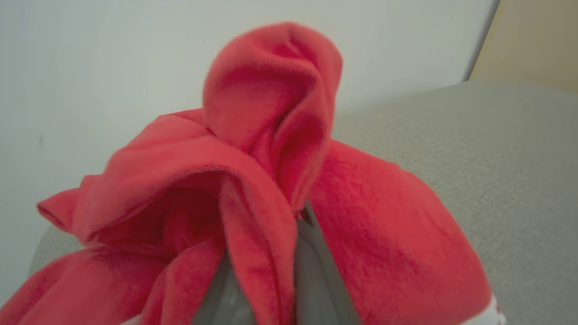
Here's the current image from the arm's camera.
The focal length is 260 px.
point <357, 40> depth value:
51.1 cm
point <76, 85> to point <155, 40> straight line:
11.0 cm
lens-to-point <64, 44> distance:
27.0 cm
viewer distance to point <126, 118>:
35.0 cm
